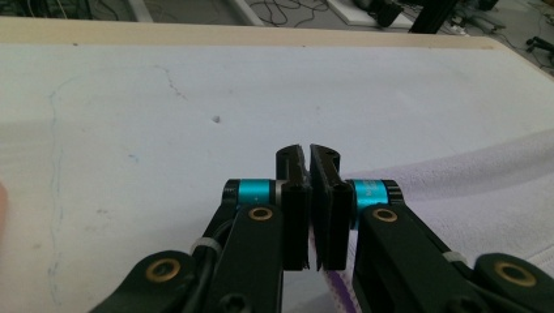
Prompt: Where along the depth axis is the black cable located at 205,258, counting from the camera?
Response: 74 mm

